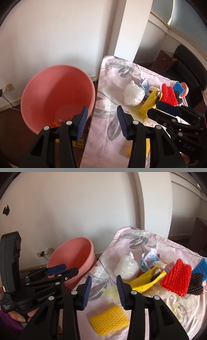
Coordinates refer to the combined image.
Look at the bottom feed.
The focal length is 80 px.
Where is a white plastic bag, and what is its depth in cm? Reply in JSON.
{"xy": [127, 267], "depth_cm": 17.2}
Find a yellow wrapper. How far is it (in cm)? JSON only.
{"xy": [146, 282], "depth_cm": 14.4}
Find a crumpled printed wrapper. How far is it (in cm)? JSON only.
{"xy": [148, 260], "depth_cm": 19.2}
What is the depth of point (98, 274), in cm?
22.7
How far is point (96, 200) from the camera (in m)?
0.483
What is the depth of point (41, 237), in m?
0.698
